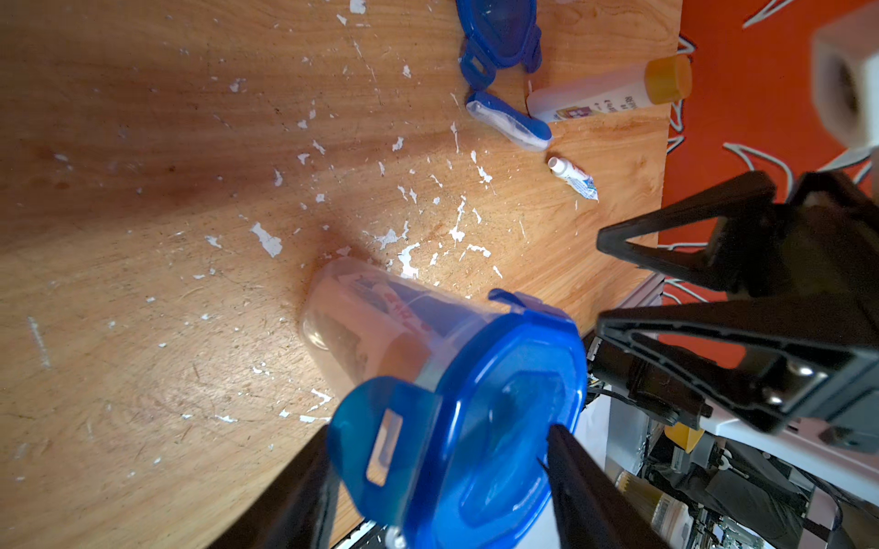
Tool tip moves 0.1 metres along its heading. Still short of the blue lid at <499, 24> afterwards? yes
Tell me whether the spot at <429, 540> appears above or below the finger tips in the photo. below
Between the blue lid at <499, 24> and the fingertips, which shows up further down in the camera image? the fingertips
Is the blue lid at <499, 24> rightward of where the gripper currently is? yes
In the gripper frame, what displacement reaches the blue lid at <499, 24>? right: 0.043 metres; up: 0.137 metres; forward: 0.233 metres
